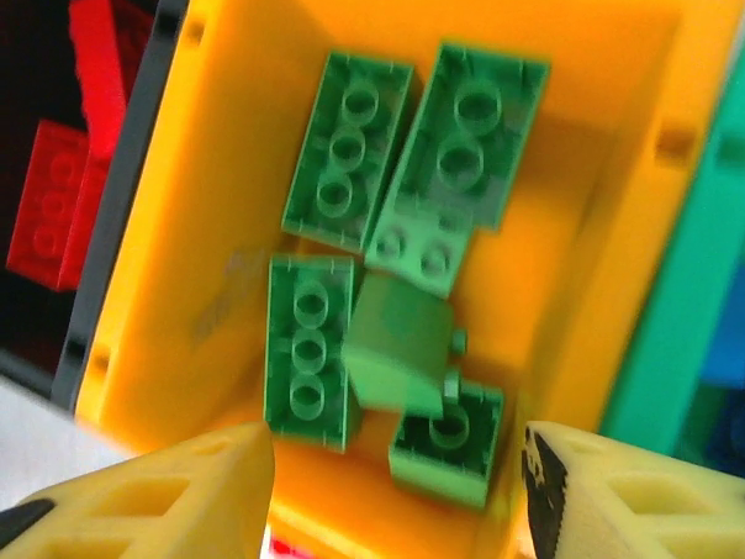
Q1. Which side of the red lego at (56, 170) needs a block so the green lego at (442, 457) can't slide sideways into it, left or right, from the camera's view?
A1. Right.

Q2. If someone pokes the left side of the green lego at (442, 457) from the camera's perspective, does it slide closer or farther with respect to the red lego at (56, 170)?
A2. Farther.

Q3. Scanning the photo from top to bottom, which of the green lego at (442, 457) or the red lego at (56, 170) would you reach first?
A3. The red lego.

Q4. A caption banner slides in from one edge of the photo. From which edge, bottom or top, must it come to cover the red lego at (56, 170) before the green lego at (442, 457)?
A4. Top.

